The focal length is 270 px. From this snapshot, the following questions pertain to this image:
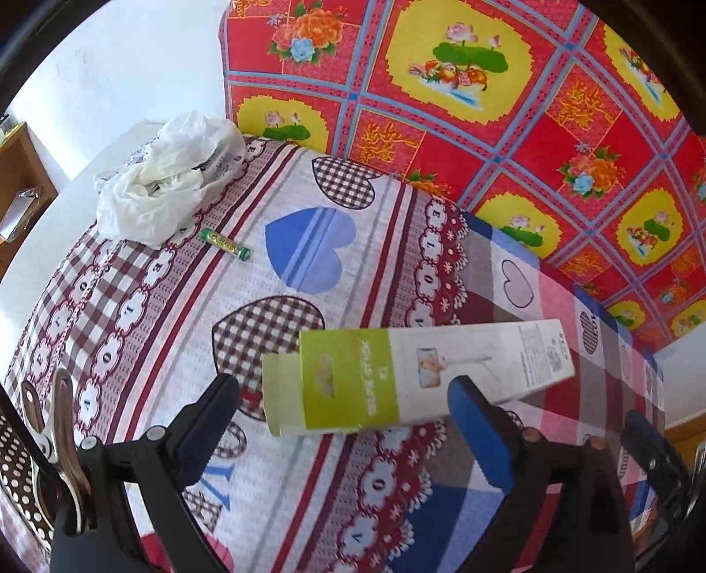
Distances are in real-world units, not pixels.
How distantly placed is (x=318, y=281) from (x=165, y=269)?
120 mm

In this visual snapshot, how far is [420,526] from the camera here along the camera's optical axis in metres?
0.130

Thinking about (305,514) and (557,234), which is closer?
(305,514)

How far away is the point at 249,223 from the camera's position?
20.6 cm

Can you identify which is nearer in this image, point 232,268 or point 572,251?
point 232,268

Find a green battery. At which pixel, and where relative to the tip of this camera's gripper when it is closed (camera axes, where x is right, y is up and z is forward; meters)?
[226,243], offset (-0.087, 0.078, 0.057)

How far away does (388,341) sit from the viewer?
14.3 centimetres

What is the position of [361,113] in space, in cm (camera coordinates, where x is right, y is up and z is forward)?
(1.8, 18.0, 21.5)

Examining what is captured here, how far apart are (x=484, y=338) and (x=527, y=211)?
186 mm

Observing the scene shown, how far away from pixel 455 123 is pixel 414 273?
5.81 inches

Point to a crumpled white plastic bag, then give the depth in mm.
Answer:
(168, 185), 175 mm

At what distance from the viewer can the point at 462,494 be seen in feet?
0.472

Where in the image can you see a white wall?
(133, 66)

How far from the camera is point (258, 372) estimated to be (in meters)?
0.160

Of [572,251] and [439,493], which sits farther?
[572,251]

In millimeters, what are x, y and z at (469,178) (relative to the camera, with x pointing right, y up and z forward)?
(130, 127, 238)

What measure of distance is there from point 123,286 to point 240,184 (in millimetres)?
139

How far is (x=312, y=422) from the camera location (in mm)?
119

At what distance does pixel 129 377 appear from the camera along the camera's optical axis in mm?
136

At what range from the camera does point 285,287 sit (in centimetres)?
19.0

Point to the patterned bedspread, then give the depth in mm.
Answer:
(353,229), 226 mm
